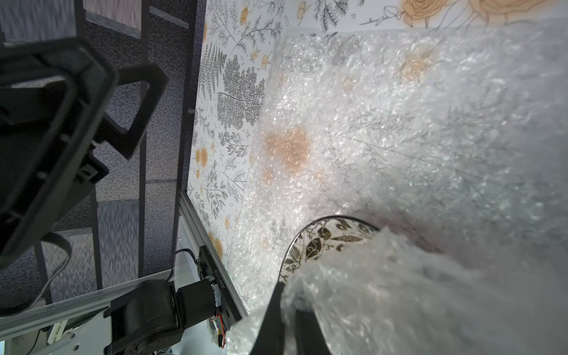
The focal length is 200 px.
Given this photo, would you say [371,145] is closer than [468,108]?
No

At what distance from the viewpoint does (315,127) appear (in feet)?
0.618

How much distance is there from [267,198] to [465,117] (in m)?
0.192

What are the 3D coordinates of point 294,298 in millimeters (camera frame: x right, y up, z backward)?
(3, -45, -80)

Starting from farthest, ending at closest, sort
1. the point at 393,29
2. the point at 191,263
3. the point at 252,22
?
the point at 191,263 → the point at 252,22 → the point at 393,29

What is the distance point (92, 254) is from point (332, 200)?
652 millimetres

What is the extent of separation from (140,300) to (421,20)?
1.381ft

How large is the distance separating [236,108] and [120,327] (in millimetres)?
322

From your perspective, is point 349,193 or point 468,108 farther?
point 349,193

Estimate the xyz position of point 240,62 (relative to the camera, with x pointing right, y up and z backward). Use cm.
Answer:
(-6.7, 15.9, -29.0)

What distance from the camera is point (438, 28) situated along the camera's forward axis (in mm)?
117

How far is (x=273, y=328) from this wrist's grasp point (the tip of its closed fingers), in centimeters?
3.0

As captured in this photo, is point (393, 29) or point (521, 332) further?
point (393, 29)

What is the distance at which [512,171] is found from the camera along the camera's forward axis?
9.7 cm

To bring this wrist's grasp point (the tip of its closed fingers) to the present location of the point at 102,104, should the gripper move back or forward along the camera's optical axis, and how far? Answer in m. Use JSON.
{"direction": "back", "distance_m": 0.020}

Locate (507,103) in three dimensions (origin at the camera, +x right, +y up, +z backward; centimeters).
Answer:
(10.9, 3.5, -9.7)

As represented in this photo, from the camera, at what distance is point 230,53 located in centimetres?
31.2

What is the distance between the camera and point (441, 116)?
4.62 inches

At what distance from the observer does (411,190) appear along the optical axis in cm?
13.0

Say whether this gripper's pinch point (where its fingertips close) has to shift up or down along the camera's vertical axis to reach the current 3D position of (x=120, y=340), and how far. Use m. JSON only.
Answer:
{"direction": "down", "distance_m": 0.143}

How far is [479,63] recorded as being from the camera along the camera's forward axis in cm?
10.5

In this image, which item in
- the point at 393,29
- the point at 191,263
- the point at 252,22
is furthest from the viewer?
the point at 191,263

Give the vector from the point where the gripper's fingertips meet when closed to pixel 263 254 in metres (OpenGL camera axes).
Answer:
(-0.030, -0.040, -0.163)

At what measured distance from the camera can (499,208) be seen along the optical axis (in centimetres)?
10.1

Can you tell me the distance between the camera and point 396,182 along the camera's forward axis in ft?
0.449

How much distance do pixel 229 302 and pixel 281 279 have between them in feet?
0.740

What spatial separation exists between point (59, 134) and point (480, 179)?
190mm
